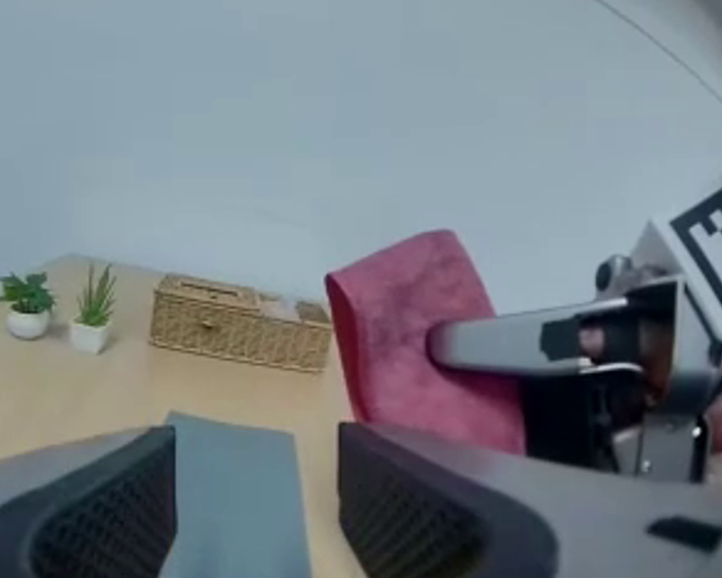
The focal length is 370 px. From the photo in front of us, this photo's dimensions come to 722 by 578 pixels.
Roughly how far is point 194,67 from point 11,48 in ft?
2.083

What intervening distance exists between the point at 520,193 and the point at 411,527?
1397 mm

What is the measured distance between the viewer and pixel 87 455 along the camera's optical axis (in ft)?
0.243

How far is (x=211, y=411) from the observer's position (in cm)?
44.7

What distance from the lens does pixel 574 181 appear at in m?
1.374

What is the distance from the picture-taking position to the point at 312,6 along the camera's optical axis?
36.99 inches

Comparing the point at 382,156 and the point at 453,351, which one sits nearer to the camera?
the point at 453,351

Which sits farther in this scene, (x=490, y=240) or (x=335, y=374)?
(x=490, y=240)

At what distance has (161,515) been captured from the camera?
9.3 cm

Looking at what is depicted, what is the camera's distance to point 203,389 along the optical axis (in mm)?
488

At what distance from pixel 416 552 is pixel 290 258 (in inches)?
42.44

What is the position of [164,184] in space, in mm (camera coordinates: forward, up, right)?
(949, 304, -565)

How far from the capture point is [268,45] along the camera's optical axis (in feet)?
3.063

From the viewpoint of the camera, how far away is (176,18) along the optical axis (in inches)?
32.51

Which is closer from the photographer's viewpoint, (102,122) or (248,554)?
(248,554)

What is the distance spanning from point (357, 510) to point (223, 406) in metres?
0.408

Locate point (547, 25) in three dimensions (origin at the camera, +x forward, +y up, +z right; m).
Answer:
(1.194, 0.937, 0.759)
